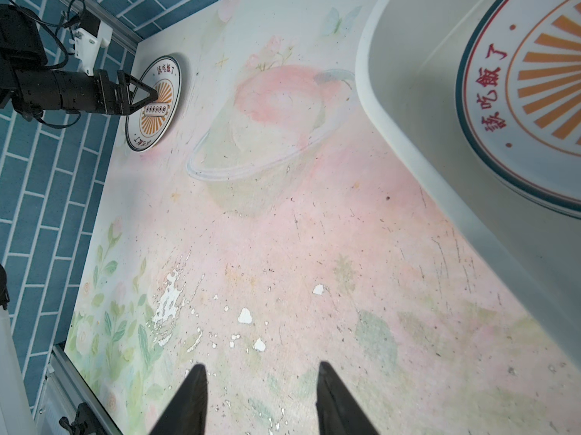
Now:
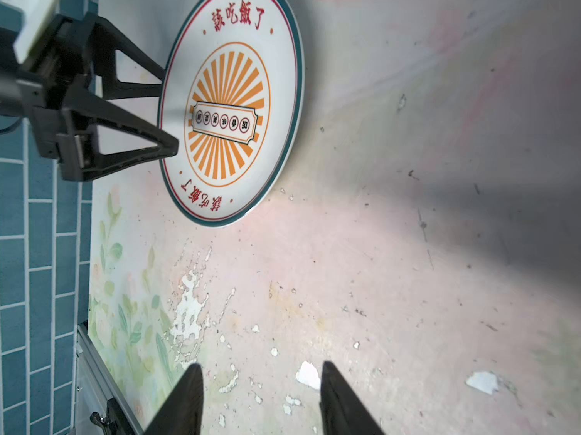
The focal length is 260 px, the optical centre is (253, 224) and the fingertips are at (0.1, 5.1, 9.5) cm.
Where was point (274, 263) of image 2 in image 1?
[229, 253]
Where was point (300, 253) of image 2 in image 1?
[243, 244]
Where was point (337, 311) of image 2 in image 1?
[260, 273]
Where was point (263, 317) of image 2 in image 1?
[220, 288]
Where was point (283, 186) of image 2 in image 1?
[236, 208]
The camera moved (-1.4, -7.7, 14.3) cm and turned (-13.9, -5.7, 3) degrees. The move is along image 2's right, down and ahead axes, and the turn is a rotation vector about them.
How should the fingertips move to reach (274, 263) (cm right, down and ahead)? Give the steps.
Match in image 1: (229, 253)
Lens distortion: small
Without the rotation = (229, 253) rotated by (13.9, 5.7, -3) degrees = (255, 190)
Disparity in y = 190 - 263 = -73 px
Pixels from centre = 190 - 224 = -34 px
Depth = (focal length × move down - pixels from centre × move ahead) / disparity = (260 × (-7.7) - (-34) × 14.3) / (-73) = (-2002 - (-486.2)) / (-73) = -1515.8 / (-73) = 20.8 cm
Right of the camera = (x - centre x) × depth / focal length = (274 - 253) × 20.8 / 260 = 1.7 cm
Down from the camera = (y - centre y) × depth / focal length = (263 - 224) × 20.8 / 260 = 3.1 cm
From the fingertips = (right, down, depth) - fingertips = (1.7, 3.1, 20.8) - (0.1, 5.1, 9.5) = (1.6, -2.0, 11.3) cm
Between the fingers? no
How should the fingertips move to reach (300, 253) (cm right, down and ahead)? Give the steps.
Match in image 1: (243, 244)
Lens distortion: small
Without the rotation = (243, 244) rotated by (13.9, 5.7, -3) degrees = (268, 180)
Disparity in y = 180 - 253 = -73 px
Pixels from centre = 180 - 224 = -44 px
Depth = (focal length × move down - pixels from centre × move ahead) / disparity = (260 × (-7.7) - (-44) × 14.3) / (-73) = (-2002 - (-629.2)) / (-73) = -1372.8 / (-73) = 18.8 cm
Right of the camera = (x - centre x) × depth / focal length = (300 - 253) × 18.8 / 260 = 3.4 cm
Down from the camera = (y - centre y) × depth / focal length = (253 - 224) × 18.8 / 260 = 2.1 cm
From the fingertips = (right, down, depth) - fingertips = (3.4, 2.1, 18.8) - (0.1, 5.1, 9.5) = (3.3, -3.0, 9.3) cm
Between the fingers? no
